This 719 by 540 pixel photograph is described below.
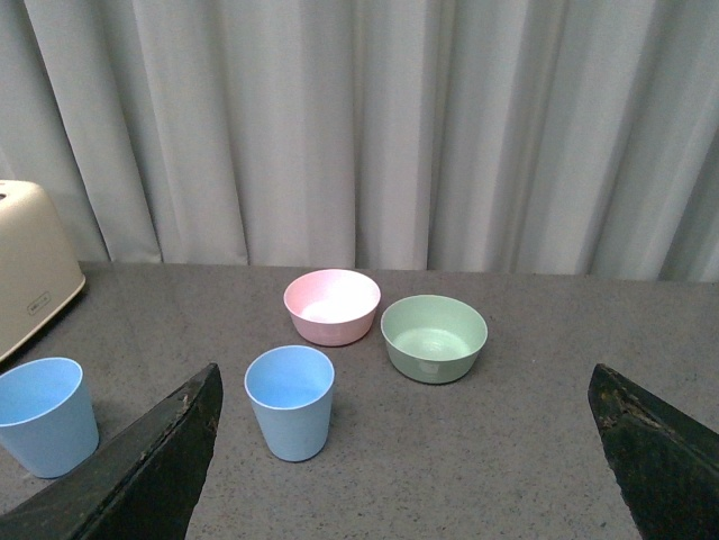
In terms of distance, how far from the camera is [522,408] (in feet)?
1.490

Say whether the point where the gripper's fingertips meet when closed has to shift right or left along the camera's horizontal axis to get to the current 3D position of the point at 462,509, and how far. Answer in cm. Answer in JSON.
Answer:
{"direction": "right", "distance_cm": 7.5}

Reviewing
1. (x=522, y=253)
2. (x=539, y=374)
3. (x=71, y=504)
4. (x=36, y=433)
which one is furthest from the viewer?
(x=522, y=253)

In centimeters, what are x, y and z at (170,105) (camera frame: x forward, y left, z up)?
(56.9, 24.3, 21.8)

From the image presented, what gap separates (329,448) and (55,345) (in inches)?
14.88

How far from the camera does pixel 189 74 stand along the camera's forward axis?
555 millimetres

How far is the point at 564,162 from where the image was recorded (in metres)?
0.633

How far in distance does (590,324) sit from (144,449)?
61.5 cm

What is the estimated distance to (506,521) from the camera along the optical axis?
352 mm

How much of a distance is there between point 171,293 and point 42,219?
0.181 m

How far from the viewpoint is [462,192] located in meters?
0.674

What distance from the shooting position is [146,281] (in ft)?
2.215

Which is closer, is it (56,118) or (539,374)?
(539,374)

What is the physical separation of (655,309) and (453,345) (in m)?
0.311

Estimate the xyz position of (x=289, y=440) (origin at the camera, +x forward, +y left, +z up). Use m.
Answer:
(0.377, 0.060, -0.139)

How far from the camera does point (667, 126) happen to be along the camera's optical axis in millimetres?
595

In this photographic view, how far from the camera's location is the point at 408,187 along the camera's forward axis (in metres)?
0.642

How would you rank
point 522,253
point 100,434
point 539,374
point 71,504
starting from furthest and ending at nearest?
point 522,253 → point 539,374 → point 100,434 → point 71,504

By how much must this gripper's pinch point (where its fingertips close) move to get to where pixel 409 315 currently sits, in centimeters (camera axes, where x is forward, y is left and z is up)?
(45.2, -5.3, -2.7)

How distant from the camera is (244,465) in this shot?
39.8 centimetres

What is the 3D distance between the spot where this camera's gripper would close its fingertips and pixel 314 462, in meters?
0.337

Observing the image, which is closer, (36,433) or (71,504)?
(71,504)

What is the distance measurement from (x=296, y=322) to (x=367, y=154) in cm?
27.1

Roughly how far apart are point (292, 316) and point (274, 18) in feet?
1.168

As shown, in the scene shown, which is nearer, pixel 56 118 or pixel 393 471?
pixel 393 471

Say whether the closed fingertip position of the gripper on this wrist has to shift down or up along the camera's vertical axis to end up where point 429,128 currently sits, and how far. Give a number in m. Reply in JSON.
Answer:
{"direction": "up", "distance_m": 0.219}

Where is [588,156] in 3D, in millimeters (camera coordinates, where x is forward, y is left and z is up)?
(611, -313, 163)
